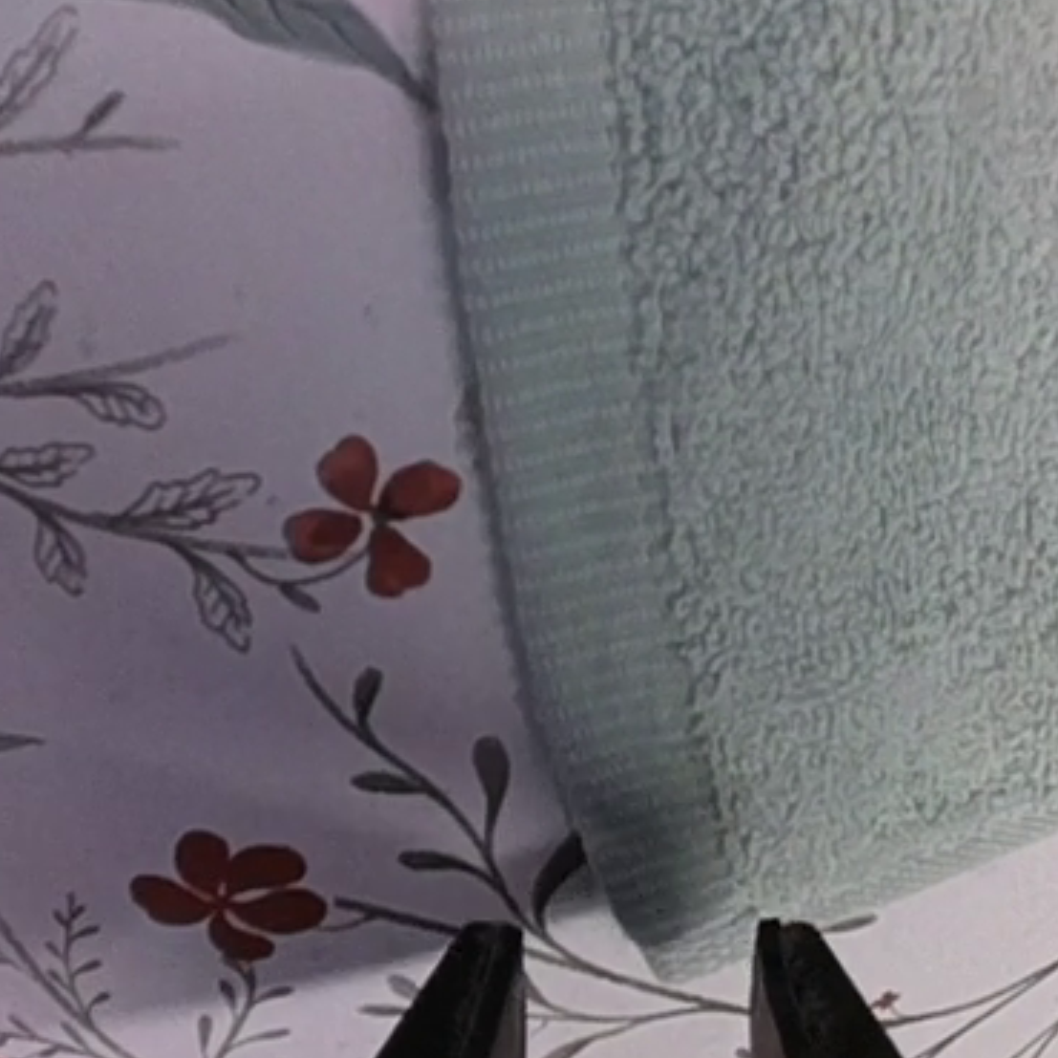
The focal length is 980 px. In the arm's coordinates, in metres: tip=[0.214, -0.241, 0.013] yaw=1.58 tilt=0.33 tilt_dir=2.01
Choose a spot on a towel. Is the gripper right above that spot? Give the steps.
Towel: pixel (990, 339)
Spot straight below the gripper: (609, 896)
Gap right in the picture ≈ 0.041 m
Gap up in the picture ≈ 0.062 m
Picture right, in the arm's axes = (cos(yaw), sin(yaw)) = (cos(1.58), sin(1.58)) = (-0.009, 1.000)
Picture up, in the arm's axes = (-sin(yaw), cos(yaw)) = (-1.000, -0.009)
Move = gap right × picture right + gap up × picture up = 0.041 × (-0.009, 1.000) + 0.062 × (-1.000, -0.009) = (-0.062, 0.040) m
New position = tip + move = (0.214, -0.241) + (-0.062, 0.040) = (0.152, -0.201) m
Length of the move = √((-0.062)² + 0.040²) = 0.074 m
Lined up (within 0.02 m)? 0.074 ≥ 0.02, so no
